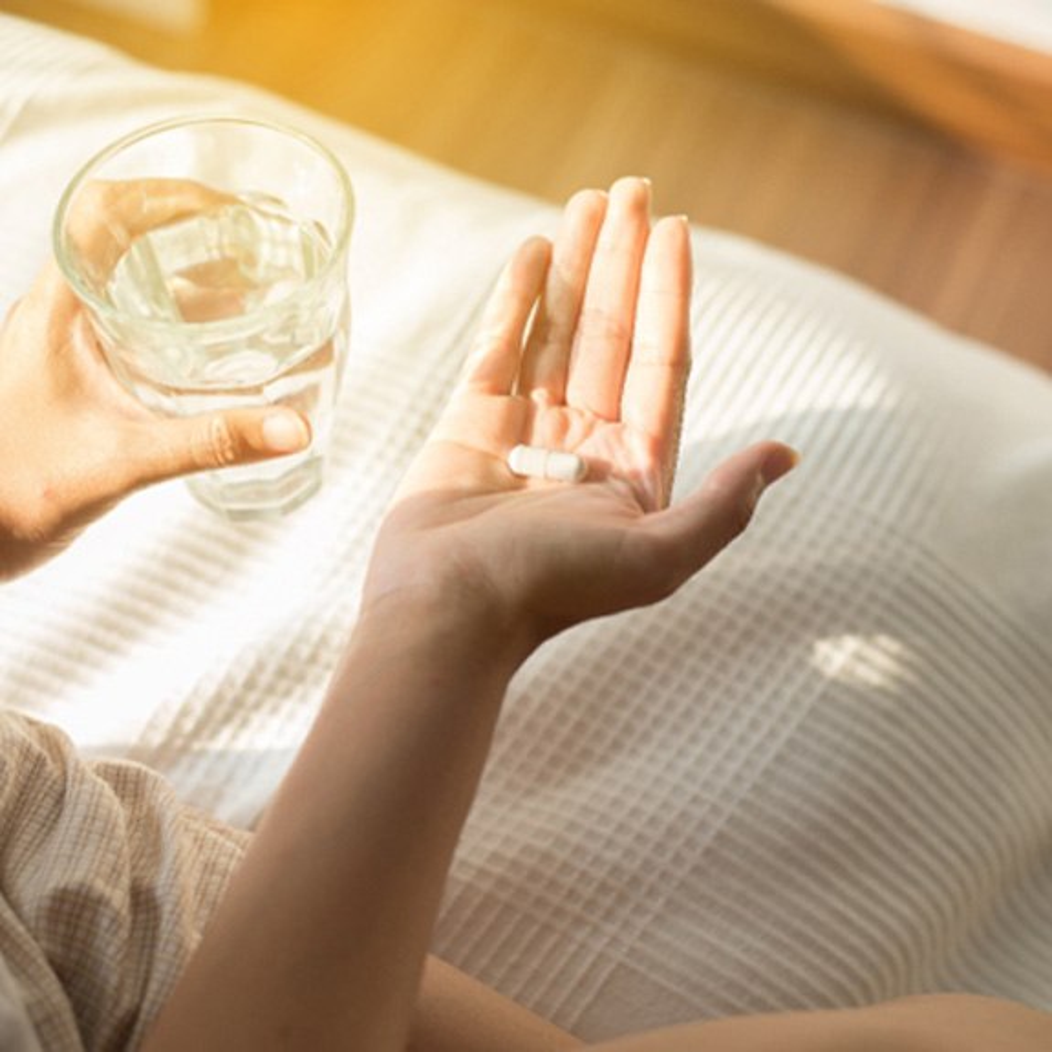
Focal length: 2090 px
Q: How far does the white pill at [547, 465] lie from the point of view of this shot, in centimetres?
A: 54.1 centimetres
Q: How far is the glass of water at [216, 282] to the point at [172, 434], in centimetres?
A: 7.2 centimetres
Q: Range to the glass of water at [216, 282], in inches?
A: 23.5 inches
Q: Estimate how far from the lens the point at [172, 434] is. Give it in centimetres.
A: 54.1 centimetres
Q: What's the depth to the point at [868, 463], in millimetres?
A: 607 millimetres
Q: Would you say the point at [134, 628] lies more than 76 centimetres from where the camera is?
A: No
